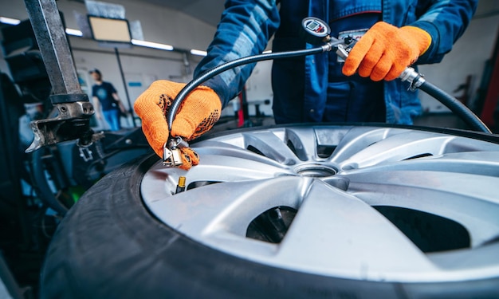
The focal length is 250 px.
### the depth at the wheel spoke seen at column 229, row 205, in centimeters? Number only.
27.7

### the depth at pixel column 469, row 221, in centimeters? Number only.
26.3

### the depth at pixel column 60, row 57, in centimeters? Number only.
35.1

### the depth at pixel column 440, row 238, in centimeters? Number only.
32.6

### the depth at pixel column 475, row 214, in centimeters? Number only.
26.5

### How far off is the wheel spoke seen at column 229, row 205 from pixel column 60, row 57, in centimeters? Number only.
32.3

